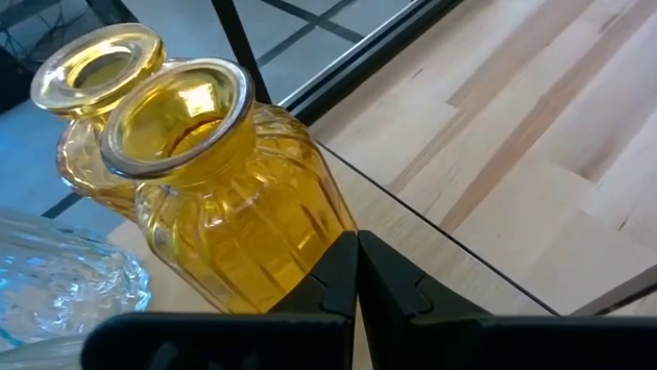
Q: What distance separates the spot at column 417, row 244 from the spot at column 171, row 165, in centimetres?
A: about 11.7 cm
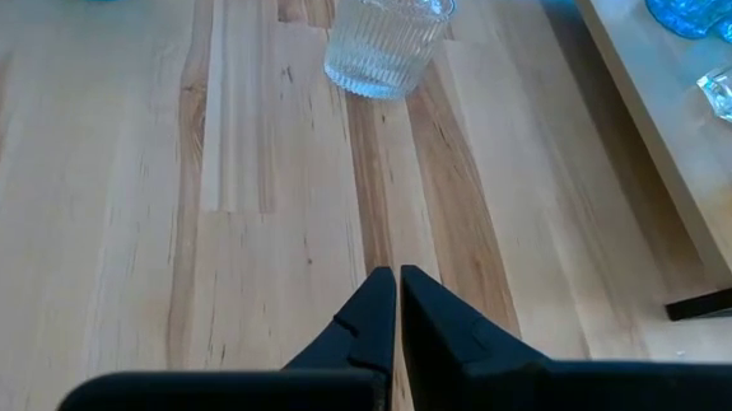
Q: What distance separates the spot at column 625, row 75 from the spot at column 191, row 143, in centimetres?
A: about 30.9 cm
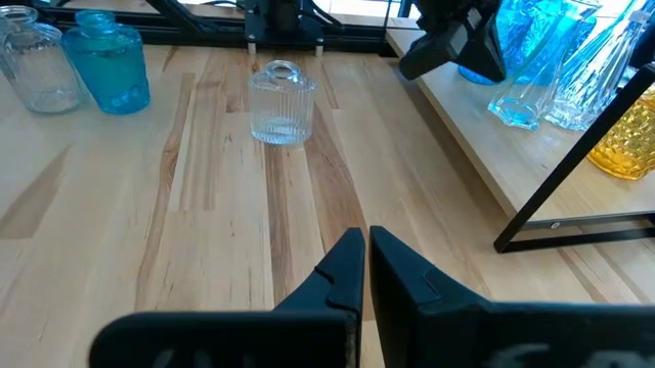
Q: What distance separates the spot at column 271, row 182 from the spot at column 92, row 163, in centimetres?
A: about 17.3 cm
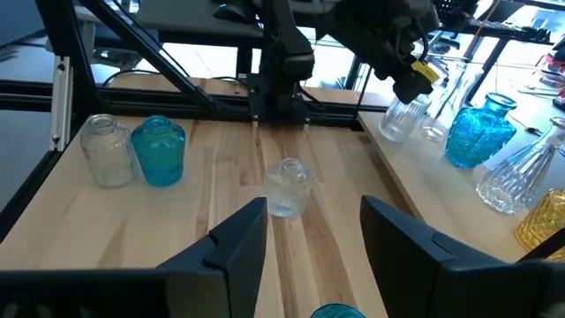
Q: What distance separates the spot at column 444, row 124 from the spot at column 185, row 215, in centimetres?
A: about 56.1 cm
